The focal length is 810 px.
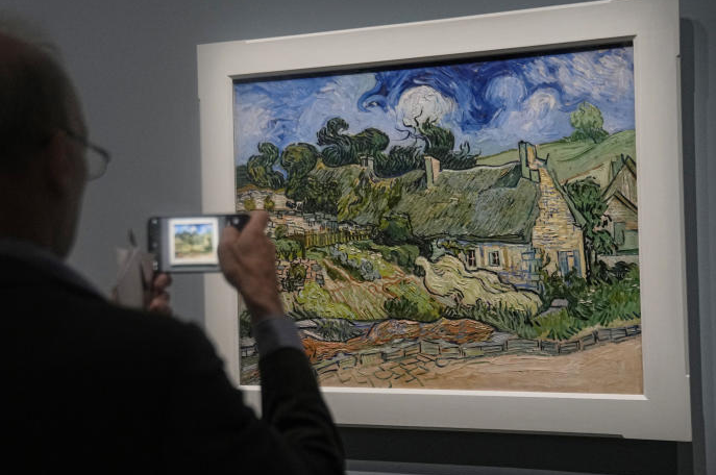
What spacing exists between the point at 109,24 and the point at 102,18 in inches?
1.0

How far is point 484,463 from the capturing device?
162 cm

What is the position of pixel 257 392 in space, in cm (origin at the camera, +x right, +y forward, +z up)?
(-21, 168, -32)

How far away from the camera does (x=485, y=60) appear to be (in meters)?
1.57

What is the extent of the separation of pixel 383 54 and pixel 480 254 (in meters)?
0.43

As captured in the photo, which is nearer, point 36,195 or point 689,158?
point 36,195

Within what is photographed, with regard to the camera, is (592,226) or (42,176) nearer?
(42,176)

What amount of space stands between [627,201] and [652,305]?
191mm

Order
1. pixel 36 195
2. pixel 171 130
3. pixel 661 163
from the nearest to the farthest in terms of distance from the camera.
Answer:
pixel 36 195 < pixel 661 163 < pixel 171 130

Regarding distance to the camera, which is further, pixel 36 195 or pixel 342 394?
pixel 342 394

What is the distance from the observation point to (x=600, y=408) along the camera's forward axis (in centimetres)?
150

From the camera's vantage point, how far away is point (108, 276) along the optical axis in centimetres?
181

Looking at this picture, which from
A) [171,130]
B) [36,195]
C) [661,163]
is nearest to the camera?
[36,195]

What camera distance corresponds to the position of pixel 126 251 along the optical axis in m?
1.11

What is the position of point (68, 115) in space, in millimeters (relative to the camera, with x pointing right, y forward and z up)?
(-288, 797, 122)

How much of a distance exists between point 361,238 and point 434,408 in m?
0.36

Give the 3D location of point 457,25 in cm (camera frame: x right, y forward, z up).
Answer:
(19, 158, 40)

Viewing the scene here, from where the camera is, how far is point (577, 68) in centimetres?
153

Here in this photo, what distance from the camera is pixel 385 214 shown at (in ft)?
5.30

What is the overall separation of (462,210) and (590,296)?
0.28 meters

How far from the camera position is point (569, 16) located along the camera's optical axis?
5.01ft

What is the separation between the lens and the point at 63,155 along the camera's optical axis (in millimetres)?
784

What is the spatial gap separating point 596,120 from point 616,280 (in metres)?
0.29
